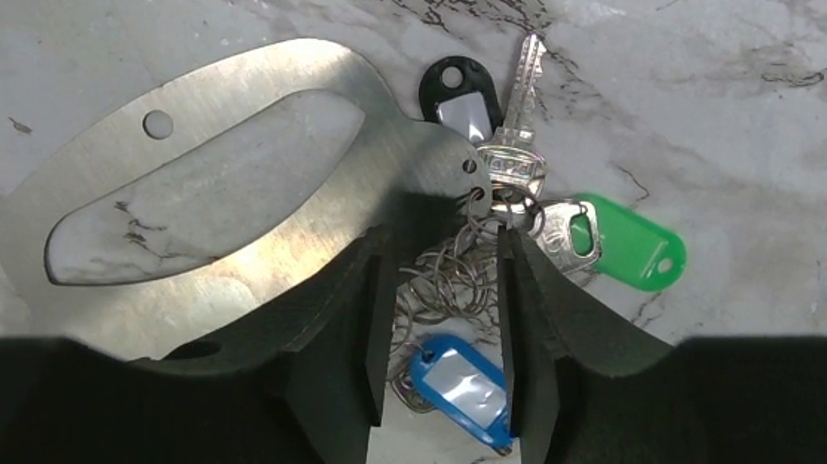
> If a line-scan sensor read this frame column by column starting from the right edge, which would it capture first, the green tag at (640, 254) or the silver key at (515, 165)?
the green tag
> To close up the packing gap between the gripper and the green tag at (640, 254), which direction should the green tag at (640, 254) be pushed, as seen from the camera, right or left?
left
